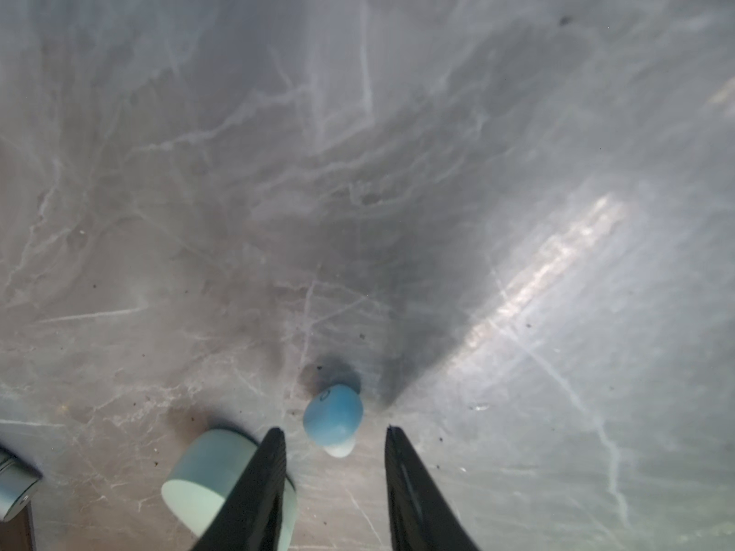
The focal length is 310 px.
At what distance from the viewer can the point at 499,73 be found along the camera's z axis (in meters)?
0.061

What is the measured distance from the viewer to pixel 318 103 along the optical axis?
6.8cm

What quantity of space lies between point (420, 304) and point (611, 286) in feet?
0.140

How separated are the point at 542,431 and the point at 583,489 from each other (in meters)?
0.027

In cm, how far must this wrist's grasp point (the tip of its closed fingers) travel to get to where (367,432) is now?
2.4

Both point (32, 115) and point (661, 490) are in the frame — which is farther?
point (661, 490)

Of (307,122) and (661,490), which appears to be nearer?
(307,122)

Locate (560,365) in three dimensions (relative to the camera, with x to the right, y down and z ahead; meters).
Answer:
(0.050, 0.022, 0.089)

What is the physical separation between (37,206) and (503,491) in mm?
187

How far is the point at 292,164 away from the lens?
7.5 cm

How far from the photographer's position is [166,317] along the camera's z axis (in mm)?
107

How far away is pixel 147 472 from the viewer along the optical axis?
167 mm

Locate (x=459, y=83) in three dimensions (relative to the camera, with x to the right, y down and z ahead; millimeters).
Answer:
(18, -36, 63)

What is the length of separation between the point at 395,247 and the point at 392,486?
0.061 meters

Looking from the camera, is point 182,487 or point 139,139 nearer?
point 139,139

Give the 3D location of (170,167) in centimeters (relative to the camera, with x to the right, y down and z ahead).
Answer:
(-5.6, -2.9, 8.1)

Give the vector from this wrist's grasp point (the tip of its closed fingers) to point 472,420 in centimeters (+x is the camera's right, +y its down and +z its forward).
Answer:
(4.4, -0.5, 0.8)

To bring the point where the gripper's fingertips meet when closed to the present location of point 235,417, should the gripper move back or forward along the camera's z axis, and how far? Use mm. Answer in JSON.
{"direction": "forward", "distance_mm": 31}

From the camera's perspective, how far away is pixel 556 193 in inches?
2.74

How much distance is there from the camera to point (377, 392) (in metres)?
0.105

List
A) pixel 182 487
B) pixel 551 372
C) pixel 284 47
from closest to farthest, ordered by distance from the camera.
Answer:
1. pixel 284 47
2. pixel 551 372
3. pixel 182 487

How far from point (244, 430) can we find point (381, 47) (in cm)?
13.7

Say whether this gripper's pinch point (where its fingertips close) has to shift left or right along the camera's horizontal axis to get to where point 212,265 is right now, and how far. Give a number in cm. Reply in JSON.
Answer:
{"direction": "left", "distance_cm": 3.8}

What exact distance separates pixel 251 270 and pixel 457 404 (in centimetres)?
7.5

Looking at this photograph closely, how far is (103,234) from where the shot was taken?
3.76 inches

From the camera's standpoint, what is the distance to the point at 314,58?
6.4cm

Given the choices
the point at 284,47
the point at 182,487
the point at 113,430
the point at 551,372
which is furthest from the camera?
the point at 113,430
